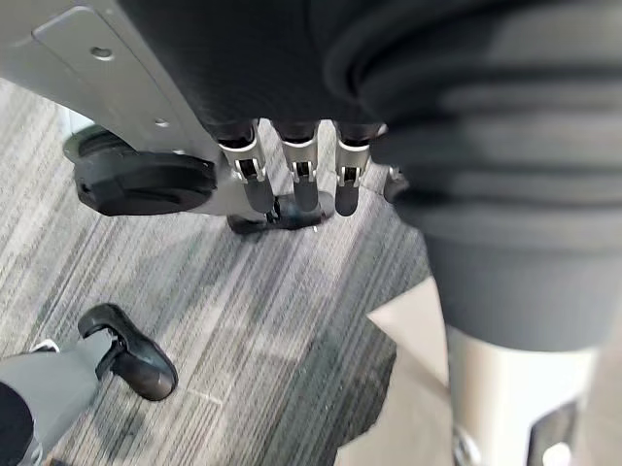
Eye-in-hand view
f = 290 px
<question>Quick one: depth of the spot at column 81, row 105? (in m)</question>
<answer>The camera is 0.160 m from the spot at column 81, row 105.</answer>
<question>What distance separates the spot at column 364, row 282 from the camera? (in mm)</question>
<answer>I'd estimate 576 mm.</answer>
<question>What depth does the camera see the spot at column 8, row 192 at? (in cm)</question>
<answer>About 58.4 cm.</answer>
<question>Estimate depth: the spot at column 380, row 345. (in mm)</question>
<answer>571 mm.</answer>
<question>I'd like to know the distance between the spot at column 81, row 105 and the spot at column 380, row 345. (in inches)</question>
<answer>roughly 21.8 in</answer>
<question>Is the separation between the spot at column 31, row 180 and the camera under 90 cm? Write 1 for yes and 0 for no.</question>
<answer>1</answer>
